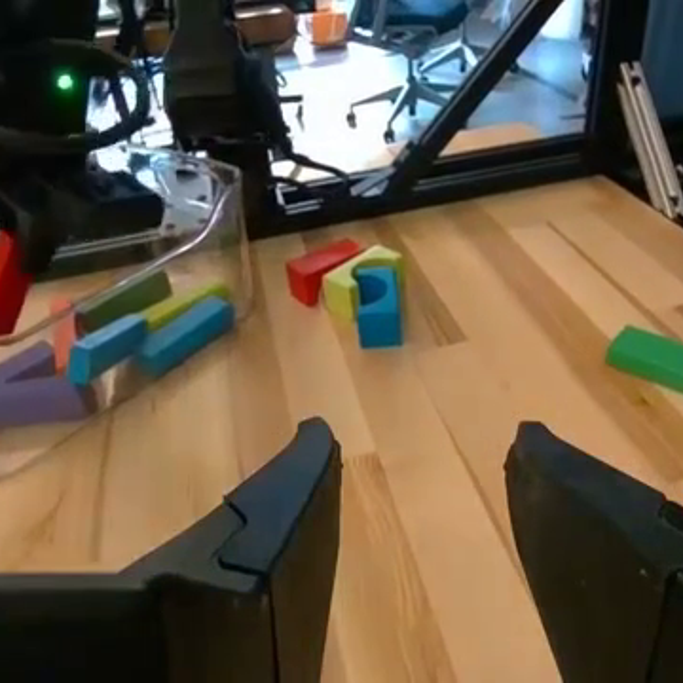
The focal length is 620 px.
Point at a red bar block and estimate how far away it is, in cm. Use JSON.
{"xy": [317, 262], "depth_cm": 47.9}
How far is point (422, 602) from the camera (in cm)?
28.0
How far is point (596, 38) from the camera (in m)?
0.559
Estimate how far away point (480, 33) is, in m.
3.143
